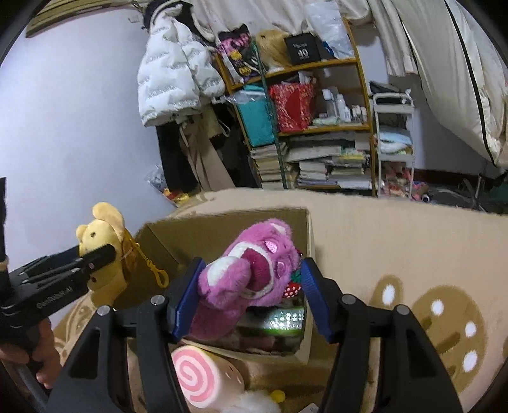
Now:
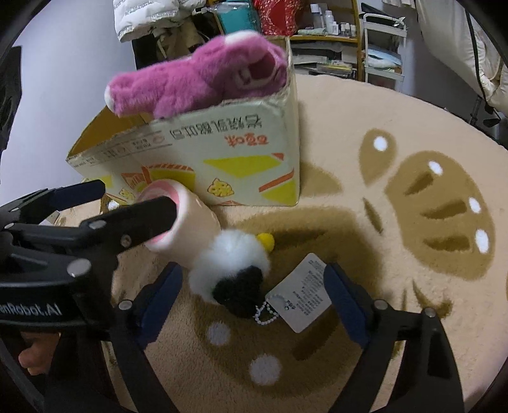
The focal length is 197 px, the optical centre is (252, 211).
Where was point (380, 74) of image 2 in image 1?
[392, 159]
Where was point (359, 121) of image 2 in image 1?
[372, 268]
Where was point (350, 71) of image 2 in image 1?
[363, 159]
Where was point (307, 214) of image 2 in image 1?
[313, 373]
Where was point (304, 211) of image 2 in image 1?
[311, 371]
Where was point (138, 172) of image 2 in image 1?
hidden
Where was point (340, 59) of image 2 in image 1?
[353, 147]
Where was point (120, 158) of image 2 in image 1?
hidden
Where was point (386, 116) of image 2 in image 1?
[399, 252]
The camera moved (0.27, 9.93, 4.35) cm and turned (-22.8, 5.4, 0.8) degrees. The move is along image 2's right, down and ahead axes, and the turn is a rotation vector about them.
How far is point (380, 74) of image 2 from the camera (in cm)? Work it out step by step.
Same point in image 1: (392, 159)
Lens distortion: too large to triangulate
Depth by eye ~ 58.5 cm
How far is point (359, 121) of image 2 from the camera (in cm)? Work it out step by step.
Same point in image 1: (372, 268)
Lens distortion: too large to triangulate
Depth by eye ~ 21.3 cm
